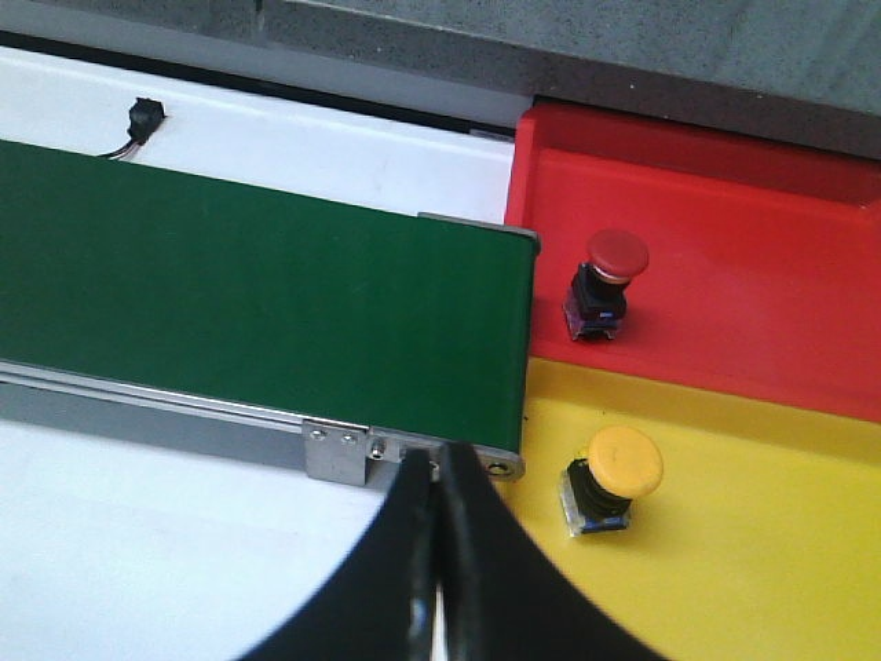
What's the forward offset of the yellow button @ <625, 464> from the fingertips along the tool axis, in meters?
0.189 m.
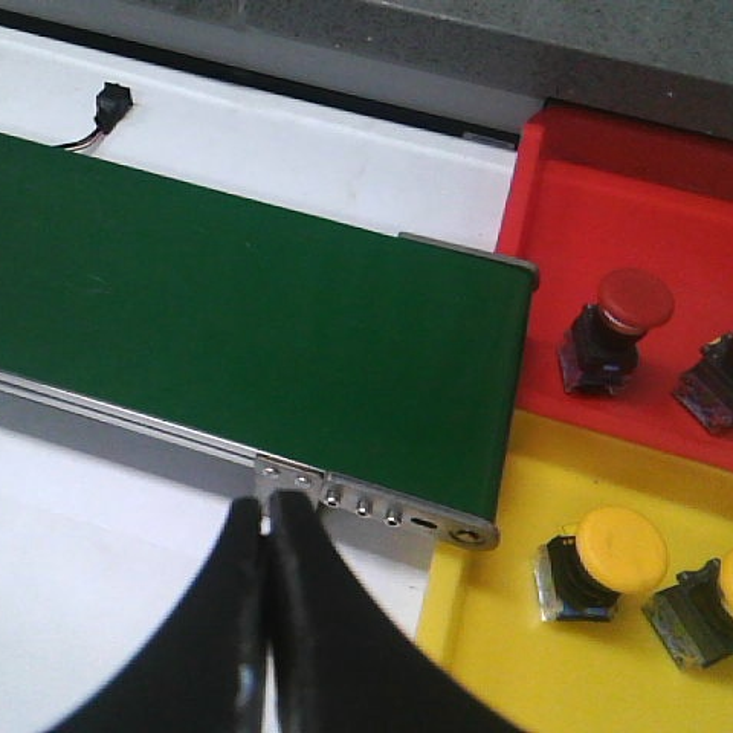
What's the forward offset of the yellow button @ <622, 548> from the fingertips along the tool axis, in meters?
0.169 m.
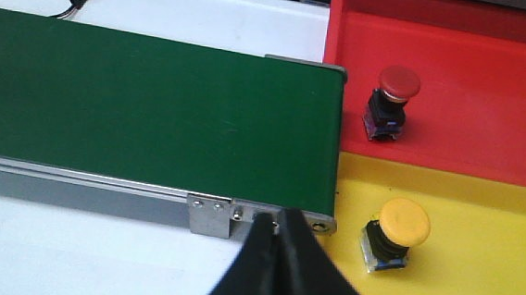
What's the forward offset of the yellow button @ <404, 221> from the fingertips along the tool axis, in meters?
0.192 m.
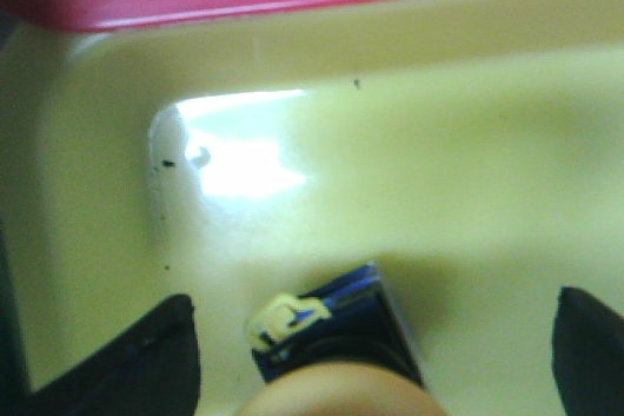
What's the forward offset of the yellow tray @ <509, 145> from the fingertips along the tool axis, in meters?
0.050 m.
